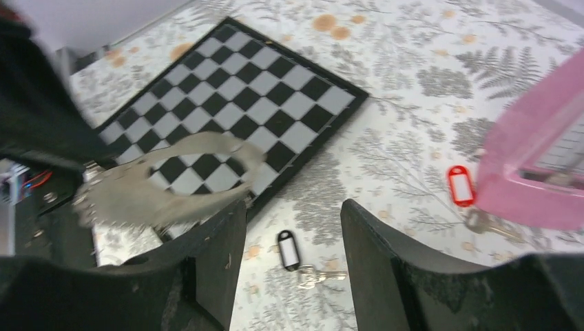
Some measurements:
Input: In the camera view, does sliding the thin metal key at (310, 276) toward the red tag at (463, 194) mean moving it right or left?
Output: Right
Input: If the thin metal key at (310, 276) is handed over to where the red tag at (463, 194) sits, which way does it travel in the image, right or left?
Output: Right
